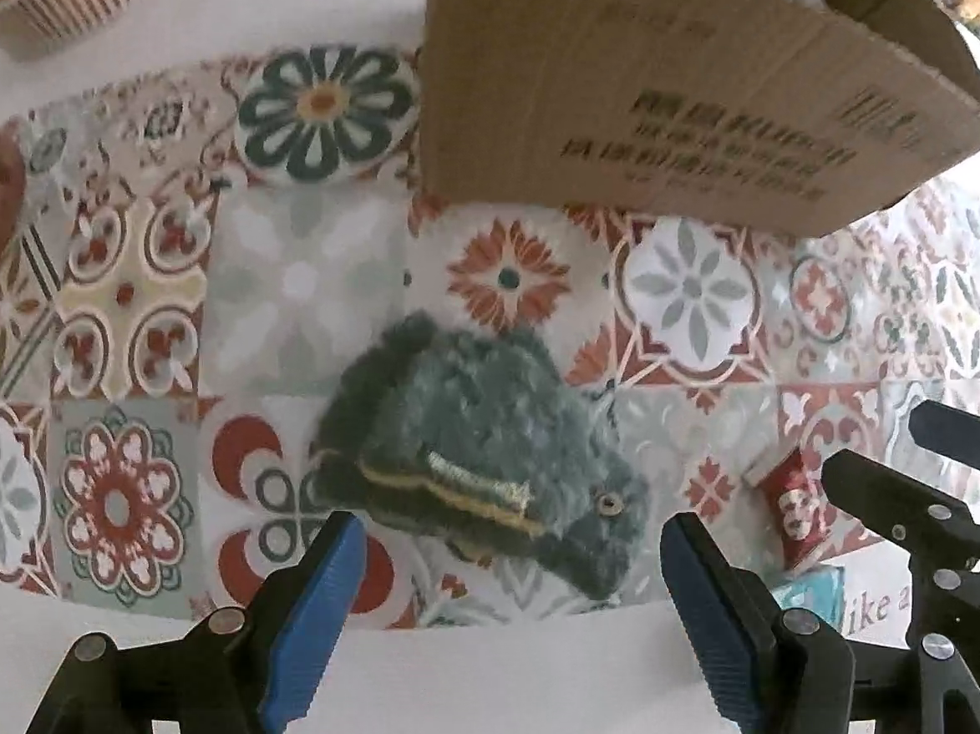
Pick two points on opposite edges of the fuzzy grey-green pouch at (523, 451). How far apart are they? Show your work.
Physical span ≈ 12.5 cm
Edge pixels: (339, 385), (648, 497)
Span in pixels = √((648 − 339)² + (497 − 385)²) = 329 px
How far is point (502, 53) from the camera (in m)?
0.125
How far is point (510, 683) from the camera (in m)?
0.202
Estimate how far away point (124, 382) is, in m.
0.187
